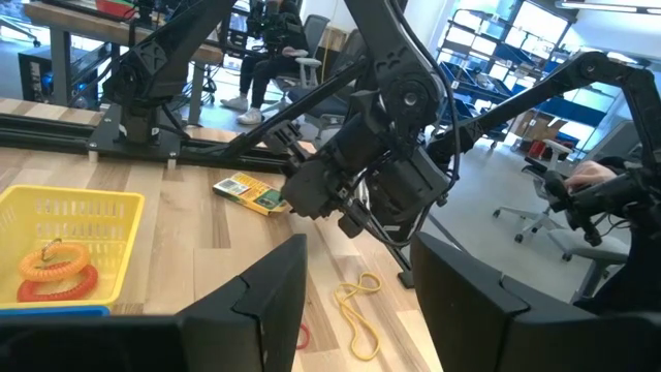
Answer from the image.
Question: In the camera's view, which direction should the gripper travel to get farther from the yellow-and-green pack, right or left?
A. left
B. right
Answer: B. right

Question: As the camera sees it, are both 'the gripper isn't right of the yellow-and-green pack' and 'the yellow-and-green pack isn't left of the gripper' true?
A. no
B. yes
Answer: A. no

